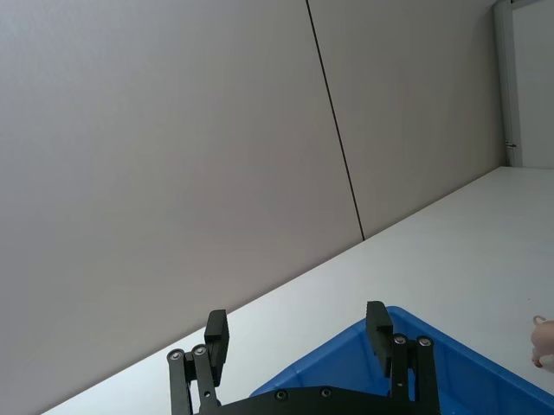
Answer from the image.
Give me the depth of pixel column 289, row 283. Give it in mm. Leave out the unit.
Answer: 576
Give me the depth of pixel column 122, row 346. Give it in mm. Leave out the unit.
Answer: 481
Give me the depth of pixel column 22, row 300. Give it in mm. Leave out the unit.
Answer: 417
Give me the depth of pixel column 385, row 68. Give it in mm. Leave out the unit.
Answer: 618
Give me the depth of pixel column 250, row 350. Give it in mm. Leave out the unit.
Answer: 448
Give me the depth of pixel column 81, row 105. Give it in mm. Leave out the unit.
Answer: 422
